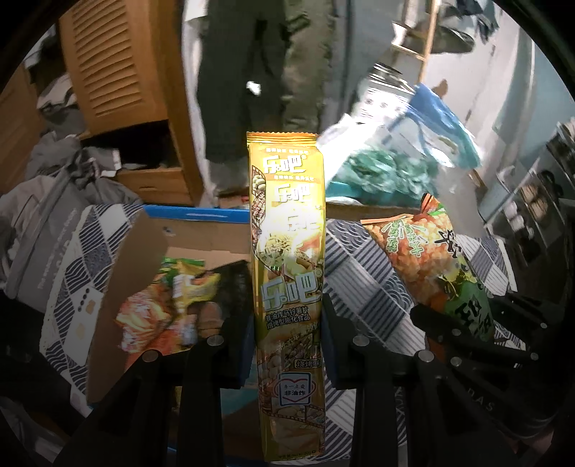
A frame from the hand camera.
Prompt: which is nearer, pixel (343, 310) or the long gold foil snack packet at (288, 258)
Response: The long gold foil snack packet at (288, 258), it seems.

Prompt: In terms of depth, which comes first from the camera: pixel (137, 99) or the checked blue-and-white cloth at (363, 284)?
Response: The checked blue-and-white cloth at (363, 284) is the nearer one.

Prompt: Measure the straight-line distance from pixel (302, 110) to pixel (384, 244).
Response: My estimate is 386 mm.

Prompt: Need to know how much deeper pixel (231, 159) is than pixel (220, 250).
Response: Pixel (231, 159) is 157 mm farther back.

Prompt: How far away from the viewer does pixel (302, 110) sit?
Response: Looks like 415 mm.

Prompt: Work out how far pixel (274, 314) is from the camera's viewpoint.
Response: 99 mm from the camera.

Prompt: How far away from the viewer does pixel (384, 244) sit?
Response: I'd say 158 mm.

